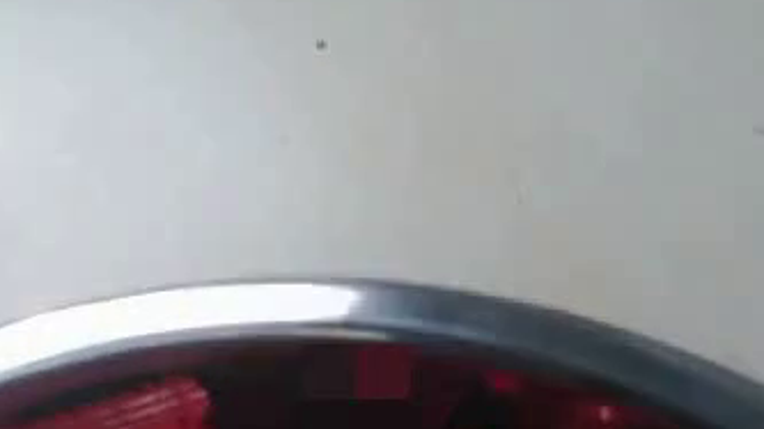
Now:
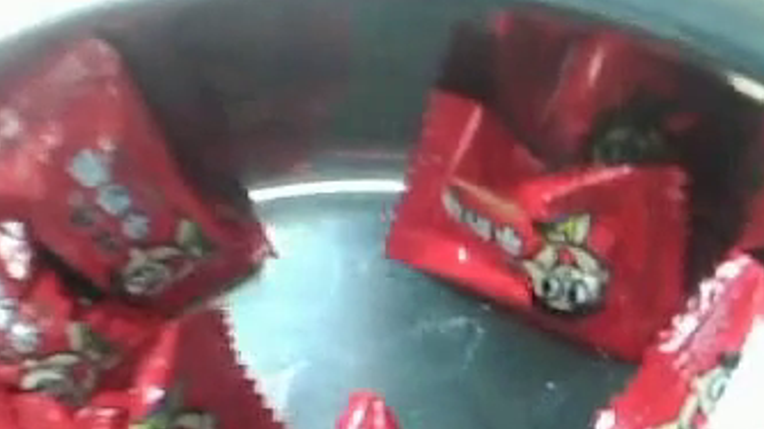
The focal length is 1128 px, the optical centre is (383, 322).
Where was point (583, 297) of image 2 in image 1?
out of view
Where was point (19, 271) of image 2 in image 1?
out of view
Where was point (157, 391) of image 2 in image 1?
out of view
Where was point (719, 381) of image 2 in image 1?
out of view
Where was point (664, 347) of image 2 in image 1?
out of view
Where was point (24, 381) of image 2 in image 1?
out of view
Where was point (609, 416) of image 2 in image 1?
out of view
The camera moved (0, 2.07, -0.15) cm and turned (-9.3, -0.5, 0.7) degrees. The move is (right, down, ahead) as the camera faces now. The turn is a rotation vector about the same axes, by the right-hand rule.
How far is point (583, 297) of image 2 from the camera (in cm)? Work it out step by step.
Match in image 1: out of view, so can't triangulate
Estimated depth ≈ 14.6 cm
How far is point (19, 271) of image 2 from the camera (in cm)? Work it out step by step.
Match in image 1: out of view, so can't triangulate
Estimated depth ≈ 16.1 cm
